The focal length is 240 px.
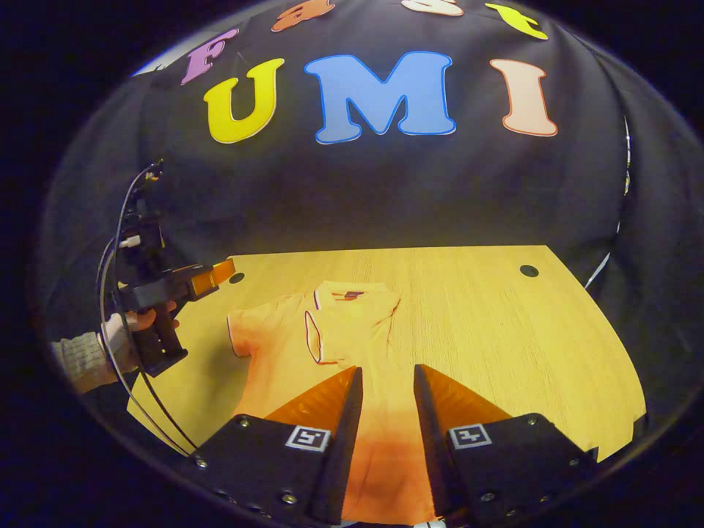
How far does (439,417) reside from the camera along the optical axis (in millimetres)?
77

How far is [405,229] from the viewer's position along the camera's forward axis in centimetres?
64.9

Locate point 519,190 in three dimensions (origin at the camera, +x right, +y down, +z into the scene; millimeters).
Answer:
(447, -237, 494)

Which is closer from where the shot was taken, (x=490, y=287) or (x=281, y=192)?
(x=490, y=287)

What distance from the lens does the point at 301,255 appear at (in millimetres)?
734

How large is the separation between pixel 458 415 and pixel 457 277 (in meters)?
0.481

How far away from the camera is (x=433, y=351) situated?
344 millimetres

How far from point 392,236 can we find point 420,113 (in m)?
0.399

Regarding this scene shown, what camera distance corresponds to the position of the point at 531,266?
484mm

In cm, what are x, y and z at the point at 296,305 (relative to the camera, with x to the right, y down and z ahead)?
(-12.4, 10.2, 50.3)

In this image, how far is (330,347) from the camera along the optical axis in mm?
376

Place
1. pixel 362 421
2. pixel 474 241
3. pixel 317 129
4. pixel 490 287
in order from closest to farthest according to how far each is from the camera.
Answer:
1. pixel 362 421
2. pixel 490 287
3. pixel 317 129
4. pixel 474 241

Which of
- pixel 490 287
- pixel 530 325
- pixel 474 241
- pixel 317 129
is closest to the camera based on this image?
pixel 530 325

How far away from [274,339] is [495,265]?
1.815 feet

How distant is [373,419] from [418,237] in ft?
1.789

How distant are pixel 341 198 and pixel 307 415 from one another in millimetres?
611

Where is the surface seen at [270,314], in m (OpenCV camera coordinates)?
(-0.184, 0.126, 0.493)

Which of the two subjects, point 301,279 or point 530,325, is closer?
point 530,325

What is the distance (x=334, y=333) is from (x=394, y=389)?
0.528ft

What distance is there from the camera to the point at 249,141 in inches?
21.88

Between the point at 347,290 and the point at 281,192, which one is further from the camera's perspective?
the point at 281,192

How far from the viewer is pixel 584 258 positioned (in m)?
0.520

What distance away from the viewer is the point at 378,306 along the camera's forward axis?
449 millimetres
